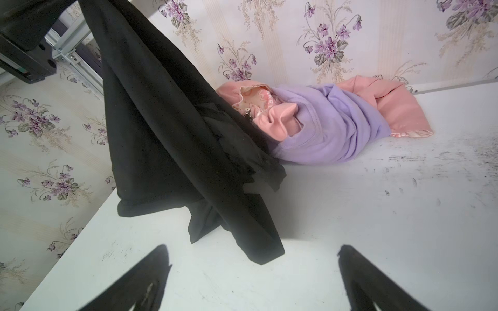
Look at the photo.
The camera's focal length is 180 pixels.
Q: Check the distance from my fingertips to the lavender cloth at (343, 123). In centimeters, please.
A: 25.3
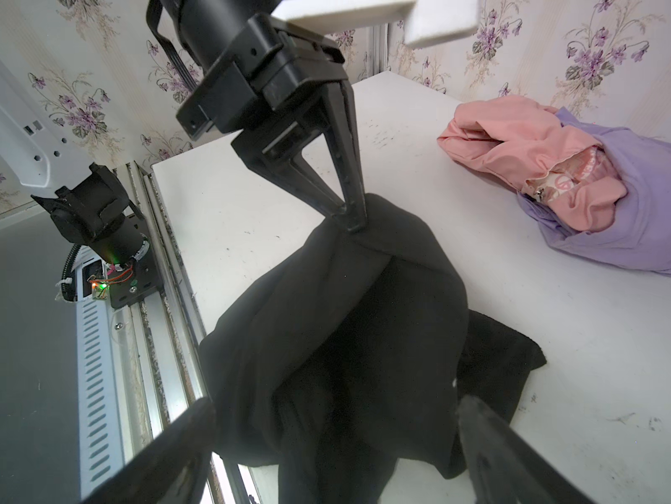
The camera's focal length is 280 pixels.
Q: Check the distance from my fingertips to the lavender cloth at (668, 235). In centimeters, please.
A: 44.7
